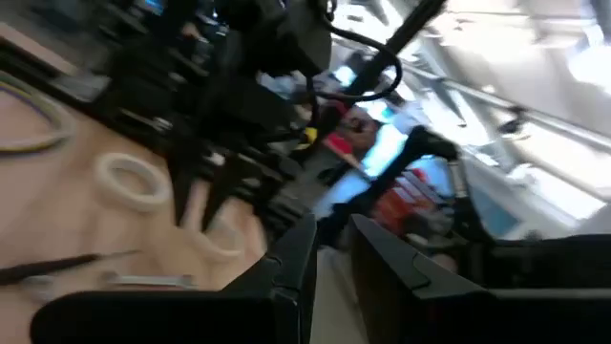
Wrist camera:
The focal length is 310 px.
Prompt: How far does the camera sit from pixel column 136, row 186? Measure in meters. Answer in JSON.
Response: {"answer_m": 0.489}

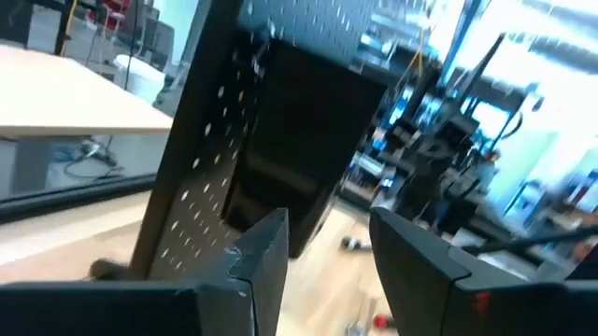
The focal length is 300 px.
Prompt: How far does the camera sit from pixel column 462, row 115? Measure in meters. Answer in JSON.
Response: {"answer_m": 0.543}

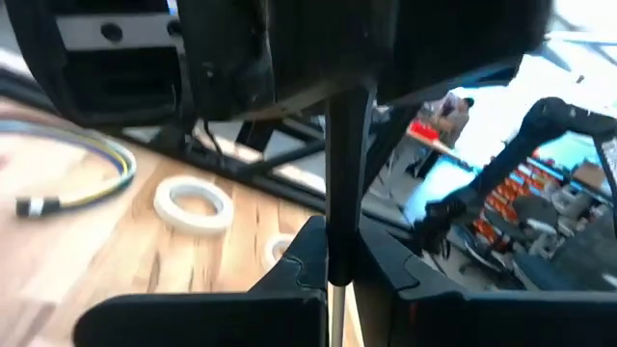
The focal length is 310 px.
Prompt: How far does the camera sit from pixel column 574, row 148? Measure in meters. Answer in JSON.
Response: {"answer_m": 2.977}

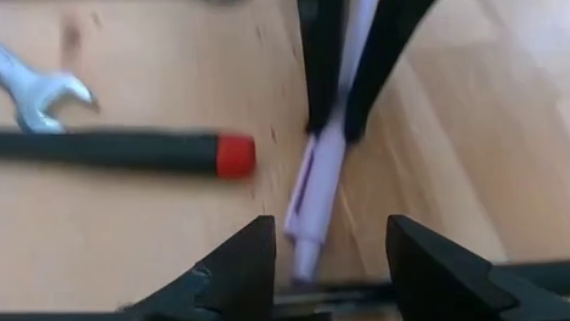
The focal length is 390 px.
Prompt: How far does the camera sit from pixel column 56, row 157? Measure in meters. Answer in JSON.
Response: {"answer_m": 0.125}

